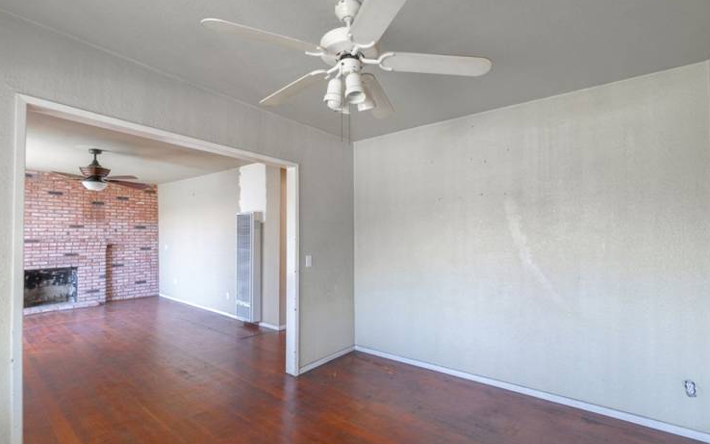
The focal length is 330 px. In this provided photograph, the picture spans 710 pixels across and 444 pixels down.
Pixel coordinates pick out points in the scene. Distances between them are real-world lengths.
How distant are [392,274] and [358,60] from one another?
2696 millimetres

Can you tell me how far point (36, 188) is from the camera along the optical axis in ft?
20.5

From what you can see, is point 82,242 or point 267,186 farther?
point 82,242

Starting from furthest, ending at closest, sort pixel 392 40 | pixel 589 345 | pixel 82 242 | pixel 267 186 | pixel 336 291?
pixel 82 242 > pixel 267 186 > pixel 336 291 > pixel 589 345 > pixel 392 40

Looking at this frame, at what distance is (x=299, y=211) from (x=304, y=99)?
116cm

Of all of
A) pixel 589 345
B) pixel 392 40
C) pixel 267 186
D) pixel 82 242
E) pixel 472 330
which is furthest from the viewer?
pixel 82 242

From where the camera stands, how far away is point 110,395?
2.99 meters

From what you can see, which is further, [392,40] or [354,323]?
[354,323]

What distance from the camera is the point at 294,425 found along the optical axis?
8.30 ft

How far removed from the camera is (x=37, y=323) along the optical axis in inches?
213

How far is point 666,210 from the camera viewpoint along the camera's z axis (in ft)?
7.98

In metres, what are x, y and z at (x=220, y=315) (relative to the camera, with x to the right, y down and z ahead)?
(-2.45, 1.71, 5.97)

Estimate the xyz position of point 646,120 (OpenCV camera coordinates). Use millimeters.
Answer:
(2244, -777, 2528)

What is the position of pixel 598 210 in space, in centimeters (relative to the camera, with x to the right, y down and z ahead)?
(201, -9, 269)

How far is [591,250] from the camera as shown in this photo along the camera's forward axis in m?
2.71

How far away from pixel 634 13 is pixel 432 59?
1.25m

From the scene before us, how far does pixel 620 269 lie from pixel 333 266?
2.74 metres

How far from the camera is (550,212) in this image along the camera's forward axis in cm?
290

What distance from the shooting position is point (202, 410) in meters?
2.75

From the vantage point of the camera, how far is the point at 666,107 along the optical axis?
2458mm

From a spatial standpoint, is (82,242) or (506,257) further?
(82,242)

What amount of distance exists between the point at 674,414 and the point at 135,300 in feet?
28.5

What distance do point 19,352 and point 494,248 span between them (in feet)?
11.5
